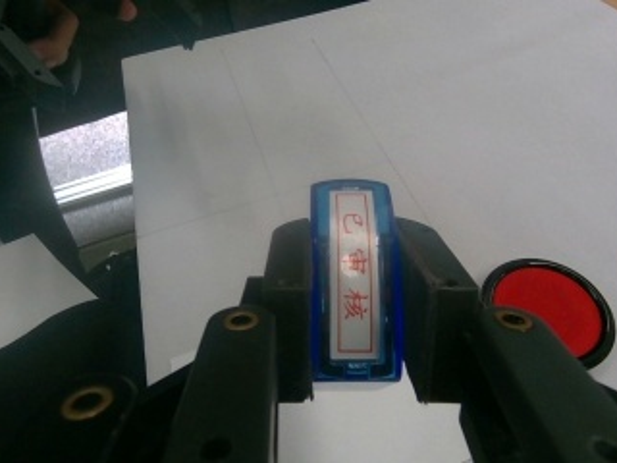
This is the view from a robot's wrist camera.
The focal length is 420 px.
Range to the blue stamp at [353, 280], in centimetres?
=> 9.2 cm.
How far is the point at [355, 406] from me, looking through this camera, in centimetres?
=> The camera is 22.2 cm from the point at [355, 406].
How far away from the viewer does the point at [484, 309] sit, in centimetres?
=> Its depth is about 7.4 cm.
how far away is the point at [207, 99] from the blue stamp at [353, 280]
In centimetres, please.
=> About 35.1 cm apart.
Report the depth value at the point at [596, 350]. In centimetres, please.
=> The point at [596, 350] sits about 21.3 cm away.
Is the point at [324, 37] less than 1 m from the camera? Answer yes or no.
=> yes
